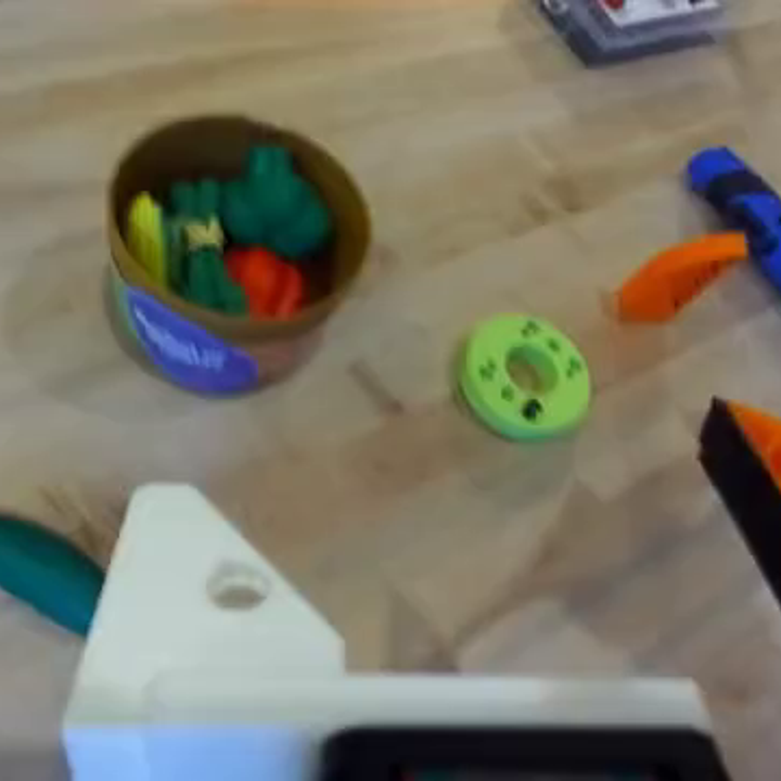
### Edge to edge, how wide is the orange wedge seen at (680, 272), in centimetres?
4.1 cm.

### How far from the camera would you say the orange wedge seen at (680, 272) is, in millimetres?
550 mm.

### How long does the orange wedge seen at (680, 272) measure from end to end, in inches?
3.8 in.

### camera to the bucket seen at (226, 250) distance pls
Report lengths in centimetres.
45.1 cm.

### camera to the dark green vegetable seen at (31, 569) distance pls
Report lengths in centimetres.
36.6 cm.

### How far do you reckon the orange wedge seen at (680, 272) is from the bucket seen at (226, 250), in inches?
12.5 in.

